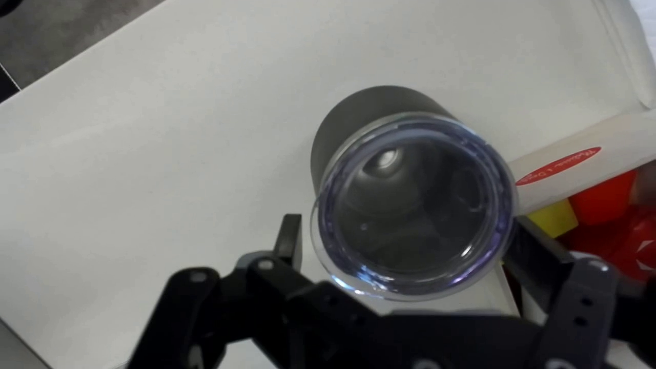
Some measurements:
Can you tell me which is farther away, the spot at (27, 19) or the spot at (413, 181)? spot at (27, 19)
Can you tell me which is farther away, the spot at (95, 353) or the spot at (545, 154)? spot at (95, 353)
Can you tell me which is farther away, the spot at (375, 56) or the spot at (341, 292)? spot at (375, 56)
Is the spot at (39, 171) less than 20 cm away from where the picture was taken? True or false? False.
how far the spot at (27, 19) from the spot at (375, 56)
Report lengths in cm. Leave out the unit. 124.9
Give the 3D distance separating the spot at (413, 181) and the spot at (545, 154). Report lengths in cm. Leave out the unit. 10.6
